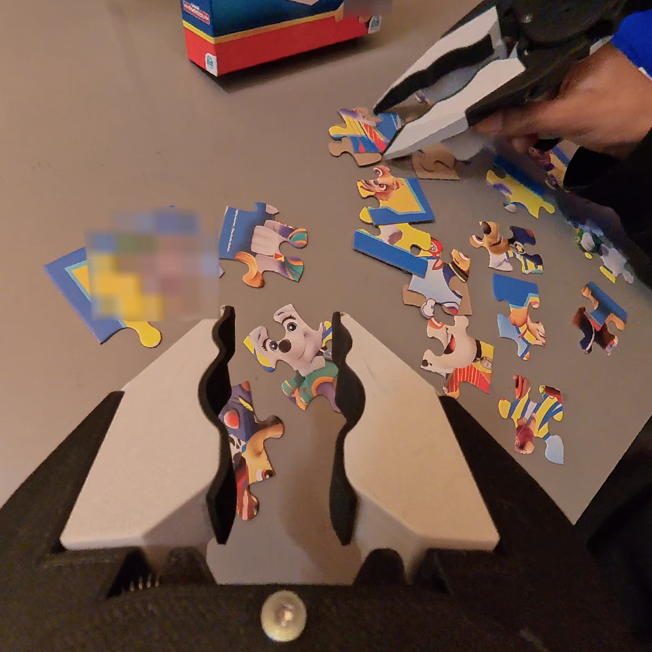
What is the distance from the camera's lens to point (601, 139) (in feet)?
1.066

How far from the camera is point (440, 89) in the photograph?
0.350 meters

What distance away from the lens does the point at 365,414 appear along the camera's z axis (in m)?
0.089

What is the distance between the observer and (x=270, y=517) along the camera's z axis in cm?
20.6

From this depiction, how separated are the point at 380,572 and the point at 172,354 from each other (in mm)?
76

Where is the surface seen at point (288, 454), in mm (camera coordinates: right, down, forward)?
(-25, 78, 223)

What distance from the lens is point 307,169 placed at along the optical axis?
310mm

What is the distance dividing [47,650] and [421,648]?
0.150 ft

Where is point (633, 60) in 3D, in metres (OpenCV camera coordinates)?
(0.315, -0.272, 0.459)

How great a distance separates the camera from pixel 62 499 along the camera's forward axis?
0.062 meters

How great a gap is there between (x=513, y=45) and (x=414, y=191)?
0.120 m

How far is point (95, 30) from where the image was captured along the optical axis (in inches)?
11.18

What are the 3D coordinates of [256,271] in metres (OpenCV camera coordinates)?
(-0.050, -0.035, 0.259)

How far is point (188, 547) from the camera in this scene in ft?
0.201

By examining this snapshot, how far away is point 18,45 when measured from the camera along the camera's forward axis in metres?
0.256

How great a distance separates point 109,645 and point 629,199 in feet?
1.433
